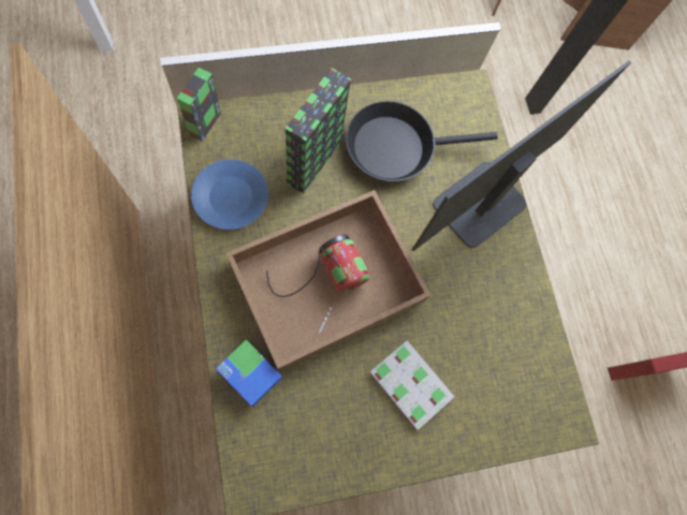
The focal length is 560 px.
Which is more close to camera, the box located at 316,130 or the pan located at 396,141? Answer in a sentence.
Comparing how far the box located at 316,130 and the pan located at 396,141 are from the camera, the nearer is the box.
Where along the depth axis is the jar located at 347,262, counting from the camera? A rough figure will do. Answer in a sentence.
The scene depth at the jar located at 347,262 is 1.3 m.
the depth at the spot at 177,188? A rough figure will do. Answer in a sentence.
Looking through the camera, the spot at 177,188 is about 2.2 m away.
